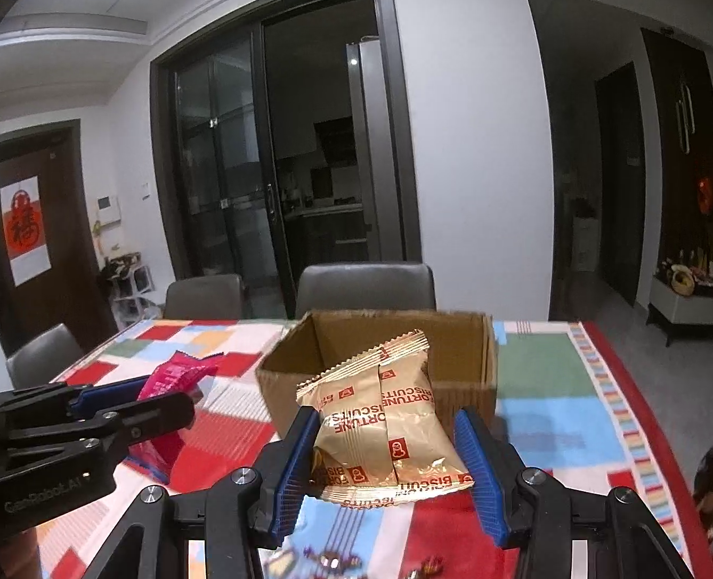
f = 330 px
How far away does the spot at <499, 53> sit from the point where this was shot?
Somewhere near 3 feet.
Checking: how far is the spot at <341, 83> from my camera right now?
Depth: 10 feet.
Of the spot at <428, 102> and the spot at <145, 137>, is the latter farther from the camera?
yep
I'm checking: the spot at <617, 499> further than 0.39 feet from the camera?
nope
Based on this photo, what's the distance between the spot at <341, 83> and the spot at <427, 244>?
Roughly 9 feet in a straight line.
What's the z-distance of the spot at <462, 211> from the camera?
Its depth is about 4 feet.
